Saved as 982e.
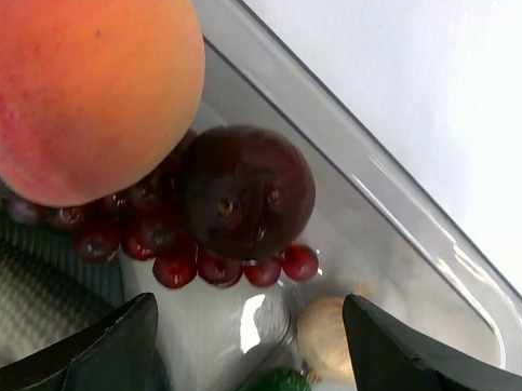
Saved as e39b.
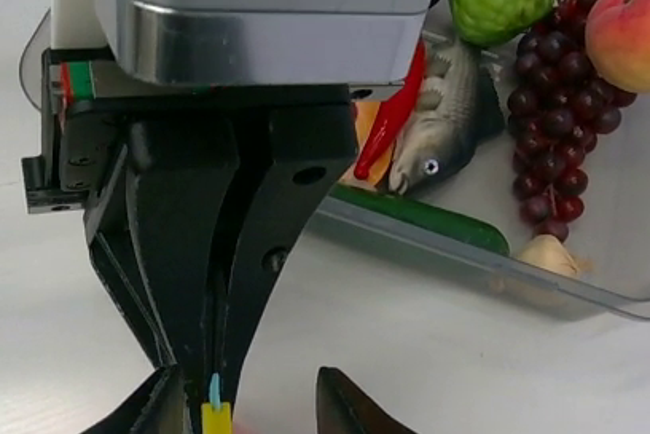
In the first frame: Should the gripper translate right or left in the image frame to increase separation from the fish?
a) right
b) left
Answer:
a
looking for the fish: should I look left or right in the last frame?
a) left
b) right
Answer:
b
